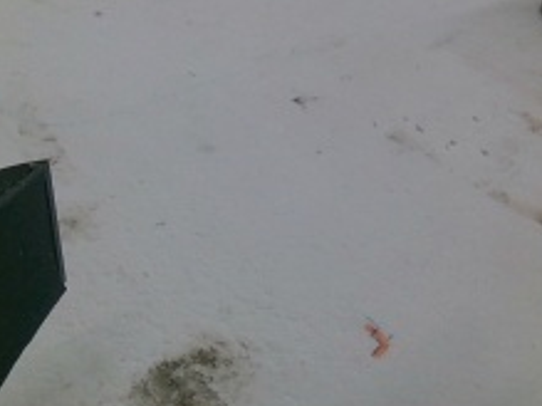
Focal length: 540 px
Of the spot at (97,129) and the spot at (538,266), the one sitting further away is the spot at (97,129).
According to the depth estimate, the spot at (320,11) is 14.3 inches from the camera.
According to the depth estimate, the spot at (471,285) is 7.0 inches from the camera.
